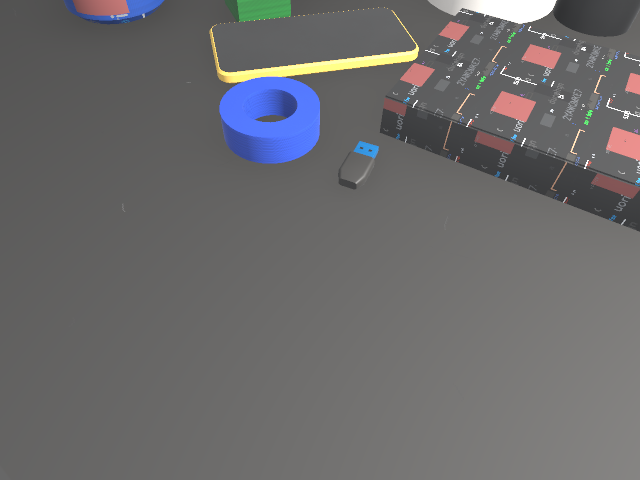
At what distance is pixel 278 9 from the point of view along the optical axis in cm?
36.5

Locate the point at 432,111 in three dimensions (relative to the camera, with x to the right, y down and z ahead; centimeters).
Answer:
(6.2, -7.1, 25.8)

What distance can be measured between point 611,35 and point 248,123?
11.89 inches

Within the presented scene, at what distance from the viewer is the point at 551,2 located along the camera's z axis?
376 mm

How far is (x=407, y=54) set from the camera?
0.330 m

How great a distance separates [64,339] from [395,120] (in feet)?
0.671

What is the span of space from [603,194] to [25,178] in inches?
12.11

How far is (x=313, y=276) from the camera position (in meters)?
0.220

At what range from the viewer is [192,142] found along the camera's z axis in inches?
10.93

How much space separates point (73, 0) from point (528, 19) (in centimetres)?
35.2

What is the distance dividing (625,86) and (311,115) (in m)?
0.188

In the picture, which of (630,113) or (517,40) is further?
(517,40)

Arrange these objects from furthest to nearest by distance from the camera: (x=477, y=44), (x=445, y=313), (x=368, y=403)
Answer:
(x=477, y=44)
(x=445, y=313)
(x=368, y=403)

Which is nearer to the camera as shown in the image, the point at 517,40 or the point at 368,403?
the point at 368,403

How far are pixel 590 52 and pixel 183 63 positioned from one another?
27.3 cm

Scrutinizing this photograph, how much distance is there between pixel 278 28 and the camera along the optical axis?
346mm

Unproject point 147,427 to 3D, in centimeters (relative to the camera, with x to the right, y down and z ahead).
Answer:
(-6.5, 7.1, 17.6)

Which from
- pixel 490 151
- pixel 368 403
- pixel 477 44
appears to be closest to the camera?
pixel 368 403

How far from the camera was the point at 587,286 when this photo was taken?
21.9cm

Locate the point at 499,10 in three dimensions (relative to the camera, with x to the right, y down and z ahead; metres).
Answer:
(0.141, -0.180, 0.365)

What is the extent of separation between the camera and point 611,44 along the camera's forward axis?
35.7 cm

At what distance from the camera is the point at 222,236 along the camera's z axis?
234 millimetres

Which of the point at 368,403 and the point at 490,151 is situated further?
the point at 490,151
